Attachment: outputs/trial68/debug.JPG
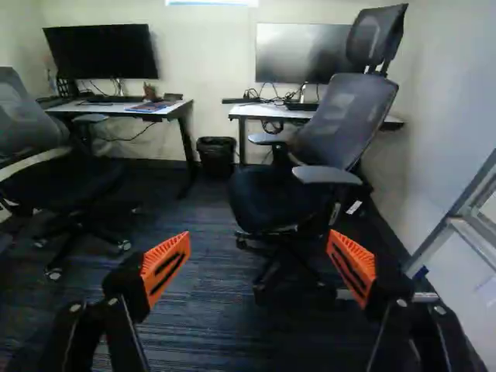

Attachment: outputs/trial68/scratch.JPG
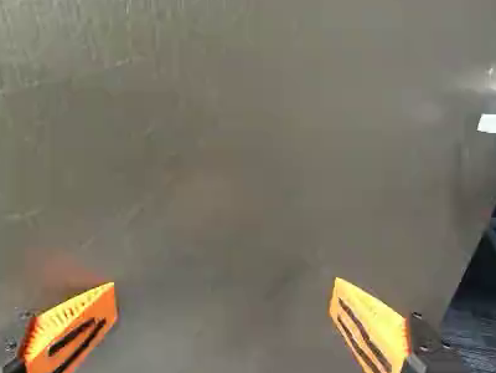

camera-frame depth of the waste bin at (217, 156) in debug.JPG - 180.5 cm
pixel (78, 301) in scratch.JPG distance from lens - 13.5 cm
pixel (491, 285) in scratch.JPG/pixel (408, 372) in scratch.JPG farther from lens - pixel (491, 285) in scratch.JPG
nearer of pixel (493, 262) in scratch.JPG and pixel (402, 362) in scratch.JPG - pixel (402, 362) in scratch.JPG
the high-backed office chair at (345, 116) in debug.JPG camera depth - 77.5 cm
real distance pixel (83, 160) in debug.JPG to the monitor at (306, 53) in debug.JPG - 170.7 cm
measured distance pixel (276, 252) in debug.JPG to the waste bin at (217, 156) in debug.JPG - 109.9 cm
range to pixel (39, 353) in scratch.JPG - 10.3 cm
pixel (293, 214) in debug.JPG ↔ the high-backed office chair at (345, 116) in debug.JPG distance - 46.9 cm
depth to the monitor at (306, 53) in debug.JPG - 138.6 cm
